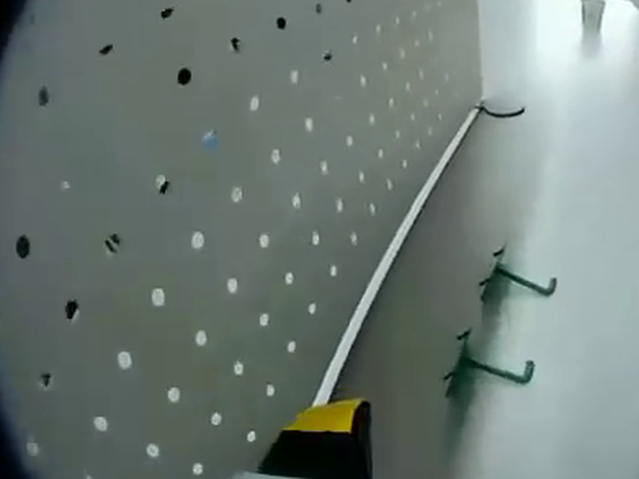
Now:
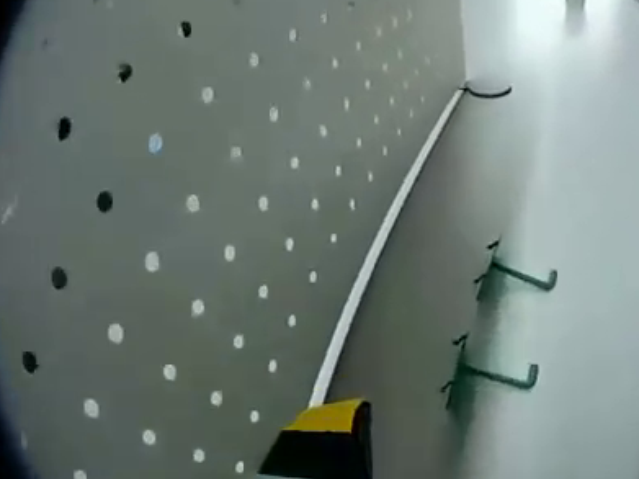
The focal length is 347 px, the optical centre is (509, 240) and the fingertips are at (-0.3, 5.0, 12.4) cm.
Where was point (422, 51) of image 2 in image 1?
[442, 70]
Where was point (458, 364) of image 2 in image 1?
[461, 357]
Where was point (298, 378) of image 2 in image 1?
[302, 383]
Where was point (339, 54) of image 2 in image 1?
[366, 71]
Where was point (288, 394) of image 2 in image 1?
[291, 401]
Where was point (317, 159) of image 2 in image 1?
[343, 165]
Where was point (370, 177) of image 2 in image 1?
[389, 185]
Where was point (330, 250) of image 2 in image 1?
[349, 250]
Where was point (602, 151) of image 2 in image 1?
[608, 170]
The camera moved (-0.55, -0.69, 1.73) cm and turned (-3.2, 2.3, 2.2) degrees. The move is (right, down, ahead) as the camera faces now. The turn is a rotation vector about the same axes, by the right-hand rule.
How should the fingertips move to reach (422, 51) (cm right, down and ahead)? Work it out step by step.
Same point in image 1: (442, 70)
Lens distortion: too large to triangulate
Estimated depth ≈ 24.8 cm
Right of the camera ≈ -7.1 cm
Down from the camera ≈ -15.6 cm
From the fingertips = (right, down, depth) − fingertips = (-7.1, -15.6, 24.8) − (-0.3, 5.0, 12.4) = (-6.8, -20.6, 12.4) cm
Between the fingers? no
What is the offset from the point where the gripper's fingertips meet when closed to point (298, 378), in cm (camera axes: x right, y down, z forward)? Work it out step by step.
Same point in image 1: (302, 383)
Lens distortion: too large to triangulate
Estimated depth ≈ 14.0 cm
Right of the camera ≈ -10.6 cm
Down from the camera ≈ 6.9 cm
From the fingertips = (right, down, depth) − fingertips = (-10.6, 6.9, 14.0) − (-0.3, 5.0, 12.4) = (-10.3, 1.9, 1.6) cm
Between the fingers? no
